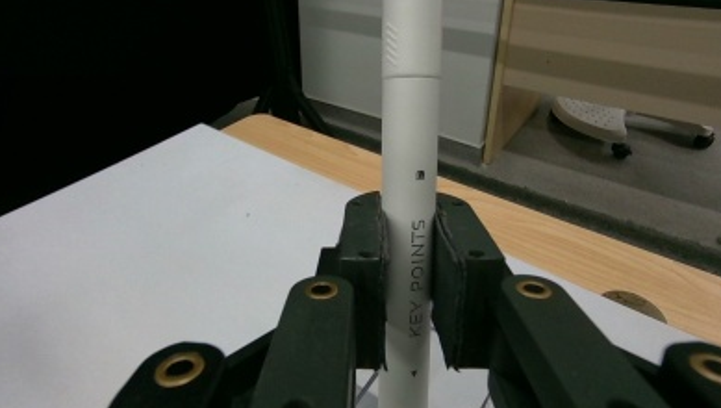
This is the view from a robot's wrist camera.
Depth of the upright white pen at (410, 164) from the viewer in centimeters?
approx. 8.9 centimetres
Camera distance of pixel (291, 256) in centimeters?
approx. 36.0 centimetres
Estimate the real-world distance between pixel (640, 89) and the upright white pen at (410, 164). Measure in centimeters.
approx. 133.5 centimetres
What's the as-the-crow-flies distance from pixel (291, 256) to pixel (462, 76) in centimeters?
approx. 122.5 centimetres
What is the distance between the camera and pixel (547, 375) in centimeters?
approx. 5.2 centimetres
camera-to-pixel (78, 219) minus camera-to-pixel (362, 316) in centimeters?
approx. 34.3 centimetres
